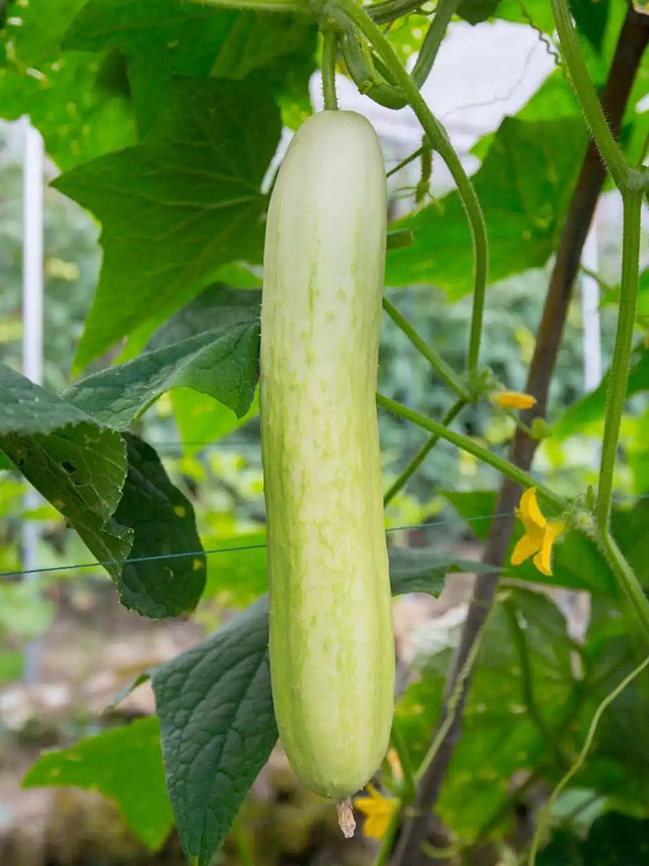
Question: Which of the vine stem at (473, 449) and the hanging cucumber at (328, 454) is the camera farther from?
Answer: The vine stem.

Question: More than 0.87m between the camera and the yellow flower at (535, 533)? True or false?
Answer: False.

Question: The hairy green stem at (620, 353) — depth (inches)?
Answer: Approximately 22.8in.

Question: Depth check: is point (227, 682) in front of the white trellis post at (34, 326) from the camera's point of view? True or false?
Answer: True.

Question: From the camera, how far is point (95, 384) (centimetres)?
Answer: Approximately 55.2cm.

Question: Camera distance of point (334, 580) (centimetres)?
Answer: Approximately 49.6cm.

